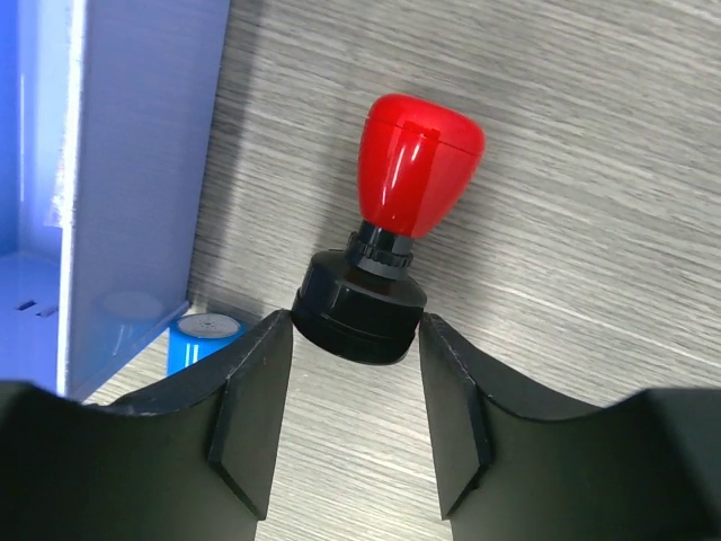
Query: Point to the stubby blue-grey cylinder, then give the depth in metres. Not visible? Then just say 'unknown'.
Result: x=201, y=339, 0.150 meters
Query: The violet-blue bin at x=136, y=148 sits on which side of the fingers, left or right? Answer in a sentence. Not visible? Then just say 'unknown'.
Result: To line up with the violet-blue bin at x=136, y=148, the gripper must shift left.
